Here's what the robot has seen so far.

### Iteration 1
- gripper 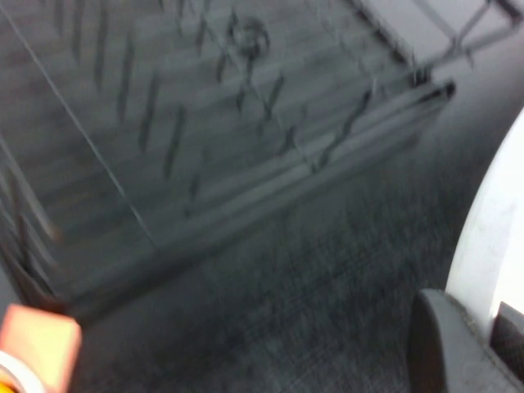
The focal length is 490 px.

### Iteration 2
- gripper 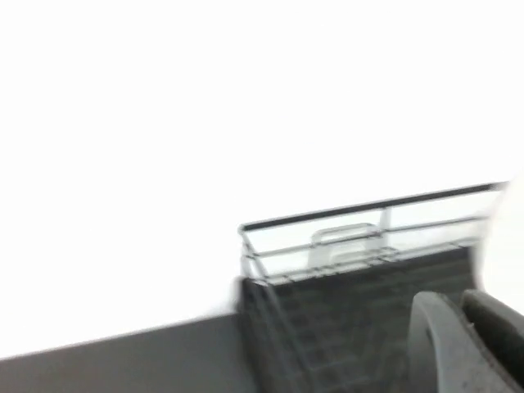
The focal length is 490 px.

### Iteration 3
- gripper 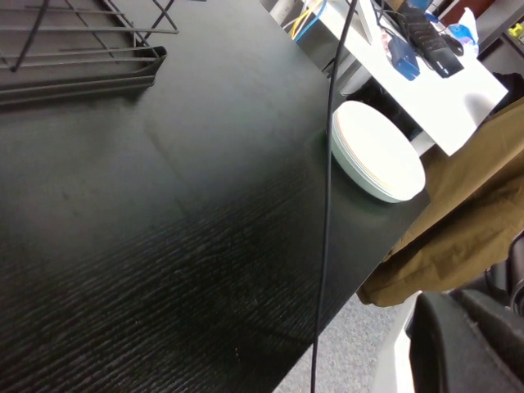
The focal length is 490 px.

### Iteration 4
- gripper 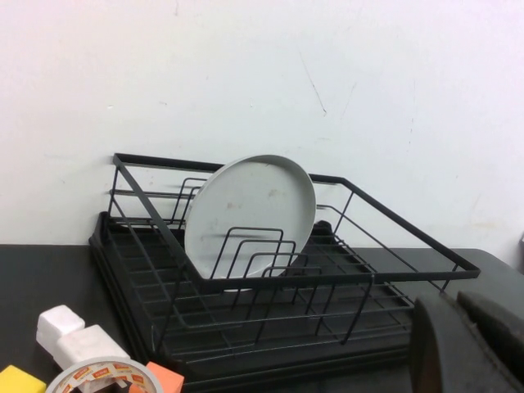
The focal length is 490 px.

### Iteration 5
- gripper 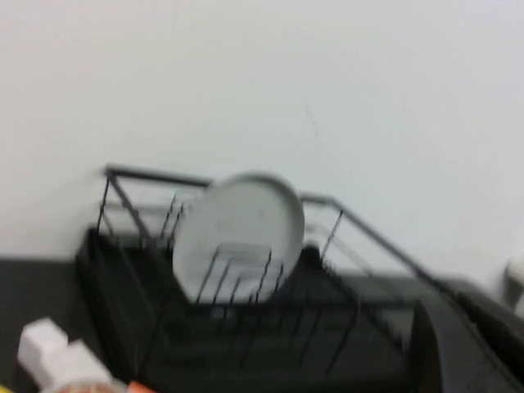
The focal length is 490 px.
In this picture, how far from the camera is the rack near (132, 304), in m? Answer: 0.609 m.
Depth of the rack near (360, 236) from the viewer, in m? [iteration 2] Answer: 0.702 m.
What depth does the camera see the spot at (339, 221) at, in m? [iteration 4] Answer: 0.887 m.
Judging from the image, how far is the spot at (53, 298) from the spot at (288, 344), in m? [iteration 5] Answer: 0.296 m.
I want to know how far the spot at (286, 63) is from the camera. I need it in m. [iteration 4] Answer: 0.704 m.
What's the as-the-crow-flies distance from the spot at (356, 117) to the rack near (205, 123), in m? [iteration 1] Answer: 0.165 m.
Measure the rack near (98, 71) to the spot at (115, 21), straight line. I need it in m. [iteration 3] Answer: 0.122 m.
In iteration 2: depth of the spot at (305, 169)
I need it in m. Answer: 0.617 m.
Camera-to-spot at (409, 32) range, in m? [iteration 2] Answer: 0.555 m.
